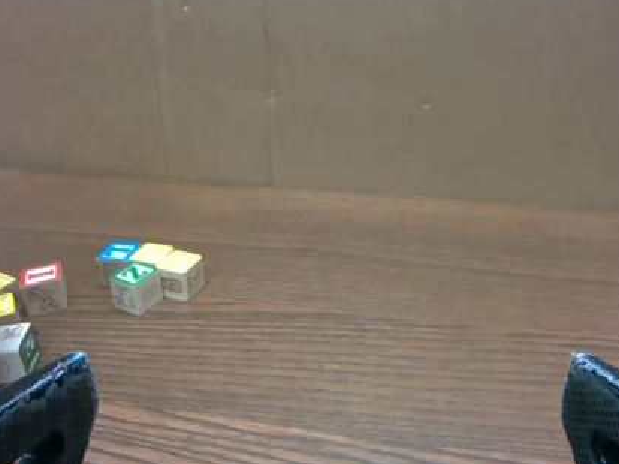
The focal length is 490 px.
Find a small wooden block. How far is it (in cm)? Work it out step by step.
Position in the image: (136, 295)
Opposite edges: (132, 264), (140, 314)
Span in pixels = sqrt((140 - 132)^2 + (314 - 264)^2) = 51 px
True span ≈ 4.3 cm
Distance from the camera = focal length * true span / span in pixels = 490 * 4.3 / 51 = 41.3 cm
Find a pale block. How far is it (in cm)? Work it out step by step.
Position in the image: (42, 279)
Opposite edges: (37, 266), (48, 311)
Span in pixels = sqrt((48 - 37)^2 + (311 - 266)^2) = 46 px
True span ≈ 3.9 cm
Distance from the camera = focal length * true span / span in pixels = 490 * 3.9 / 46 = 41.5 cm
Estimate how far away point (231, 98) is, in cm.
60.9
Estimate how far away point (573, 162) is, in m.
0.567
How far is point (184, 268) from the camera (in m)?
0.416
